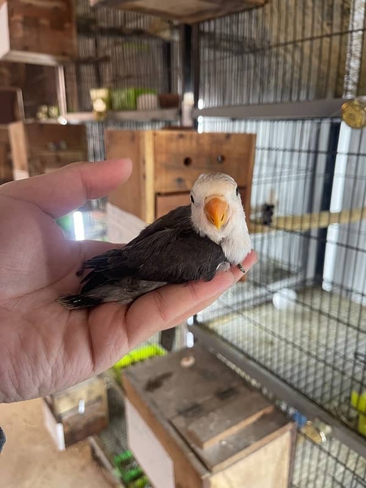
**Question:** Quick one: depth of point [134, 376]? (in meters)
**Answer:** about 0.771 m

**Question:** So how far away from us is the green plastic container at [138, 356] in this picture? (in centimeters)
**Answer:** about 101.9 cm

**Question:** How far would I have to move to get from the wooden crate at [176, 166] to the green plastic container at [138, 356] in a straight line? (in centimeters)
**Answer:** about 49.8 cm

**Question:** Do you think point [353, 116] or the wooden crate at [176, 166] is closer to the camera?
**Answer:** point [353, 116]

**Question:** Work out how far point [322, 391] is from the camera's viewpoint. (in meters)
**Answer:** about 0.726 m

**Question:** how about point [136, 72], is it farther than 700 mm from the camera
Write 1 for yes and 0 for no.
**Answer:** 1

